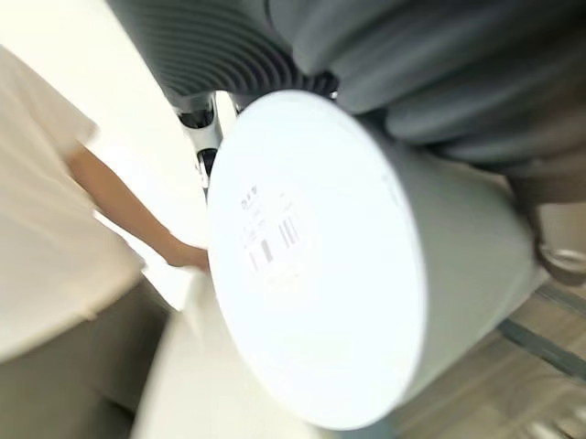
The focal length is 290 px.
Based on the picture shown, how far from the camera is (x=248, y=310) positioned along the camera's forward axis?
99mm

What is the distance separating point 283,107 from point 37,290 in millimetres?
476

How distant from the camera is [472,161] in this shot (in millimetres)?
60

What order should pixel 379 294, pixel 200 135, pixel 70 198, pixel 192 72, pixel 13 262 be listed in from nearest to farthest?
pixel 379 294 < pixel 192 72 < pixel 200 135 < pixel 13 262 < pixel 70 198

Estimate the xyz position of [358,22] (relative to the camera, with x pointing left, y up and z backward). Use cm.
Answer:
(-1.0, 3.8, -5.1)

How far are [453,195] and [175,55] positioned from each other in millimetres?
79

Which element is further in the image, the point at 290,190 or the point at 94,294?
the point at 94,294

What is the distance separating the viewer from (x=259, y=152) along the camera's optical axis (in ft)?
0.26

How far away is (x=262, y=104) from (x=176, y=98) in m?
0.04

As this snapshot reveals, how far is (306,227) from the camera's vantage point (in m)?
0.07

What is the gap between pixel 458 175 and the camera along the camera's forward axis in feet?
0.22

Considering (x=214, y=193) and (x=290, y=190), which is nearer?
(x=290, y=190)

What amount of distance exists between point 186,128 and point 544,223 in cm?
12.6

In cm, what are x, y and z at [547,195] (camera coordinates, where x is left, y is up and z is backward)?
(-5.3, 0.9, -6.1)

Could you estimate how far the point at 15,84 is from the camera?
0.42 metres

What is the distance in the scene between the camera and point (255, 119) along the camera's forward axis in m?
0.08

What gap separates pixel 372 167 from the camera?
58 mm

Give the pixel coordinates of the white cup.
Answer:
[330,265]
